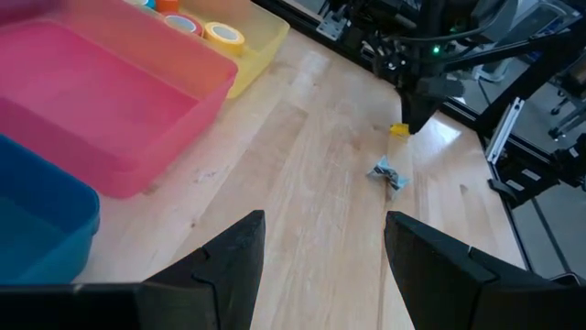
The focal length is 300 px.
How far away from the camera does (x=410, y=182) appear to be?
0.438 m

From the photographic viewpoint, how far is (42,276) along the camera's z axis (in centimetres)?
15.7

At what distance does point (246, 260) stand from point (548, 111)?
5.986 m

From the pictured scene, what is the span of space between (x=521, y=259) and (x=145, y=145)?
517 millimetres

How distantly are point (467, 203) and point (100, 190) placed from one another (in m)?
0.488

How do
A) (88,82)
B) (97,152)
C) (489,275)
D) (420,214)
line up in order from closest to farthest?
(489,275) < (97,152) < (88,82) < (420,214)

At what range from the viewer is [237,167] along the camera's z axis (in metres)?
0.325

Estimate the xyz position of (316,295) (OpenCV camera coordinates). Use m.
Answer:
(0.019, 0.112, 0.261)

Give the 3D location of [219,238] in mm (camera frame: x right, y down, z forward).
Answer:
(-21, 19, 82)

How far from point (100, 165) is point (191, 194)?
83mm

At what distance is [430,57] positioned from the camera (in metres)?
0.423

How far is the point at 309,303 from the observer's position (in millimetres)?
253

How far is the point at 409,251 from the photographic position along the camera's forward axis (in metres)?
0.086

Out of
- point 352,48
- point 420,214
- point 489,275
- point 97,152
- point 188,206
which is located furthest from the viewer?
point 352,48

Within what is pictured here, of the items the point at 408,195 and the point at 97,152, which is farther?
the point at 408,195

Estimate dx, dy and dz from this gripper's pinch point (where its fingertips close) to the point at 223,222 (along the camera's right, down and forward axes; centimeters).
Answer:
(-7.6, 3.0, 16.3)

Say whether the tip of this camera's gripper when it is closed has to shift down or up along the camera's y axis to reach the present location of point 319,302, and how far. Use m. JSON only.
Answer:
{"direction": "down", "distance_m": 0.097}

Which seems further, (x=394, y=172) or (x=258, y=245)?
(x=394, y=172)

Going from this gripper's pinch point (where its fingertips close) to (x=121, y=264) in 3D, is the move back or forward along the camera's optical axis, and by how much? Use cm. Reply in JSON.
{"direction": "forward", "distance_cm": 10.6}

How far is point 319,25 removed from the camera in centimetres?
68.5

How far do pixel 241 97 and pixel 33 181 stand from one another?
264 millimetres

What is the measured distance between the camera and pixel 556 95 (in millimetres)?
4617

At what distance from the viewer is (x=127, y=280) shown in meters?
0.210

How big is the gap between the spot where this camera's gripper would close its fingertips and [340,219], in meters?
0.232

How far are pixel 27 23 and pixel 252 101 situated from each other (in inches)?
10.54

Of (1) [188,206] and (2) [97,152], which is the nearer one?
(2) [97,152]

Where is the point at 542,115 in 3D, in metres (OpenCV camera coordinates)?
(3.747, -0.812, 4.445)
